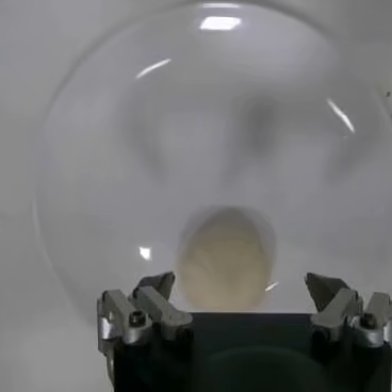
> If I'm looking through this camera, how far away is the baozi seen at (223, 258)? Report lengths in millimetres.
304 mm.
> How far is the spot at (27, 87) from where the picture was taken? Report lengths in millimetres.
316 mm.
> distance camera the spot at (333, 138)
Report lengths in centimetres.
30.6 cm.
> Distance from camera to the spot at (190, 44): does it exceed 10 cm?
Yes.
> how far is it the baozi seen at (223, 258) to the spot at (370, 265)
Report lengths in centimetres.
14.1 cm.
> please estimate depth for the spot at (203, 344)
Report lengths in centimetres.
14.3 cm.
